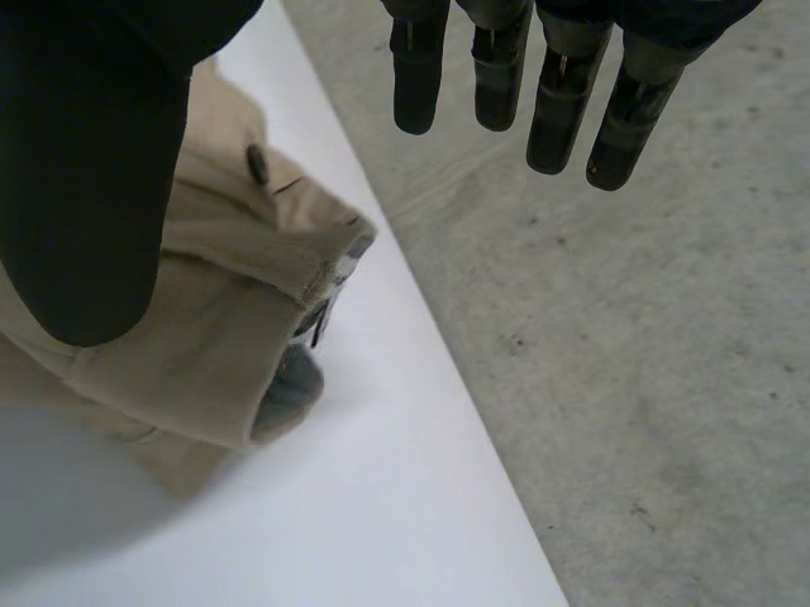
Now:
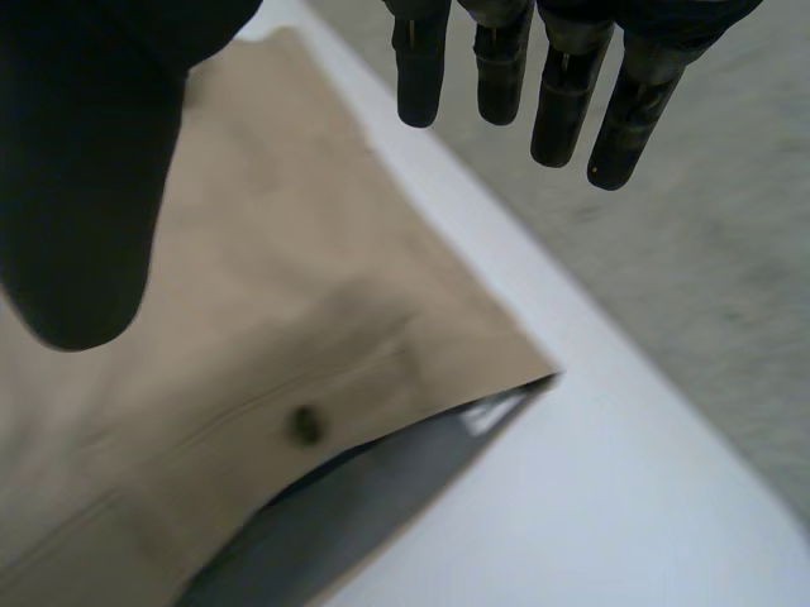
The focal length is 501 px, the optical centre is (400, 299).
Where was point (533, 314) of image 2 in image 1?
[429, 445]
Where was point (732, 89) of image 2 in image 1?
[696, 269]
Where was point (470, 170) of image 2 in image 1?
[406, 256]
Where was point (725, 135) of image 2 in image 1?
[679, 314]
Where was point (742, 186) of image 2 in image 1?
[682, 372]
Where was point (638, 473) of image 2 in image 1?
out of view
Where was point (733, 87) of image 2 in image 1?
[697, 268]
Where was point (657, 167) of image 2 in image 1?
[603, 322]
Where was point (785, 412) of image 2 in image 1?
out of view
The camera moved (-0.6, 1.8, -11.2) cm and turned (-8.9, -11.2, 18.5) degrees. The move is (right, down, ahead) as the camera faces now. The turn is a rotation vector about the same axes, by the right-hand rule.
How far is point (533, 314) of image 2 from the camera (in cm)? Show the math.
In image 1: (429, 445)
Lens distortion: small
With the camera's turn undone = (429, 445) rotated by (8.9, 11.2, -18.5) degrees = (559, 336)
Disparity in x = 559 - 533 = 26 px
Pixels from centre = 559 - 400 = 159 px
Depth = (focal length × move right - pixels from centre × move ahead) / disparity = (501 × (-0.6) - 159 × (-11.2)) / 26 = (-300.6 - (-1780.8)) / 26 = 1480.2 / 26 = 56.9 cm
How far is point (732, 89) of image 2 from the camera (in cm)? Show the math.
In image 1: (696, 269)
Lens distortion: small
With the camera's turn undone = (696, 269) rotated by (8.9, 11.2, -18.5) degrees = (817, 50)
Disparity in x = 817 - 732 = 85 px
Pixels from centre = 817 - 400 = 417 px
Depth = (focal length × move right - pixels from centre × move ahead) / disparity = (501 × (-0.6) - 417 × (-11.2)) / 85 = (-300.6 - (-4670.4)) / 85 = 4369.8 / 85 = 51.4 cm
